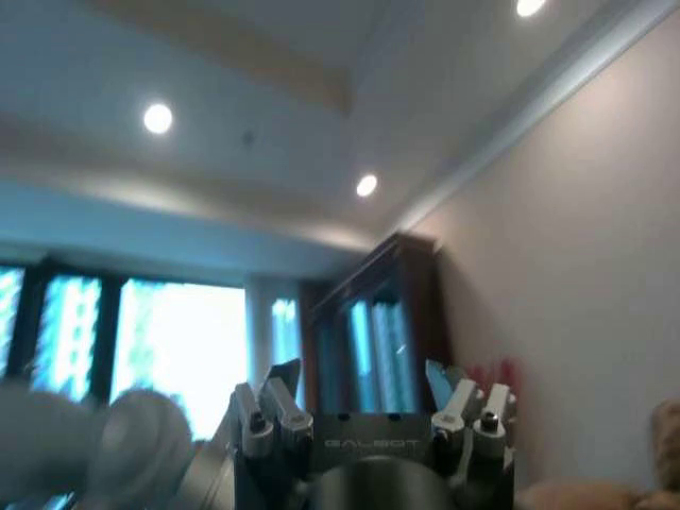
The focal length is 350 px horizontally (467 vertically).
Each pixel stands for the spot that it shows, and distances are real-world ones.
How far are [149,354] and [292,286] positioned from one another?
1237 mm

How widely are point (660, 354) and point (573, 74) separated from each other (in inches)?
40.96

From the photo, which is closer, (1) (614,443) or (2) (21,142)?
(1) (614,443)

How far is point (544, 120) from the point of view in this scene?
1.812m

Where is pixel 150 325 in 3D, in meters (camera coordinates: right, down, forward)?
(-1.540, 0.380, 2.731)

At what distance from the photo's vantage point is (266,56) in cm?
170.4

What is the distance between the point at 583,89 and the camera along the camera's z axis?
166.1 cm

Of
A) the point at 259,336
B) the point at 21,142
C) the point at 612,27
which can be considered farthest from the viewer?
the point at 259,336

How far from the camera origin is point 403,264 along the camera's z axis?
6.988ft

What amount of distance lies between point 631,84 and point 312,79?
1.467 m

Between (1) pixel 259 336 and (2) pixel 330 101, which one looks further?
(1) pixel 259 336

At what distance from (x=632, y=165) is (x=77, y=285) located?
11.114 feet

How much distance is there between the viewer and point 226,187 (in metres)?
2.346

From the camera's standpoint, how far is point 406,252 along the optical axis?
2161 millimetres

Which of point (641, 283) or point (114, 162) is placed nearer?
point (641, 283)

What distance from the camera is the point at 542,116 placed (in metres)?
1.825

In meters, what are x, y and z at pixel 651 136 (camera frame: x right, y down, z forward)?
(1.275, -0.389, 1.417)

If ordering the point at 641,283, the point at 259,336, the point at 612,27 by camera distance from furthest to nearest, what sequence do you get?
the point at 259,336, the point at 612,27, the point at 641,283

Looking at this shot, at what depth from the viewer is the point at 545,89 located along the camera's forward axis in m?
1.806

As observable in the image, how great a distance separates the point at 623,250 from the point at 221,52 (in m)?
1.893

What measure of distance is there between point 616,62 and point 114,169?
2.622 metres

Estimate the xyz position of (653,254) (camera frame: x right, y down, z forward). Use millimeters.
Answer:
(1252, -23, 1381)

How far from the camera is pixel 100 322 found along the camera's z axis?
254.1cm
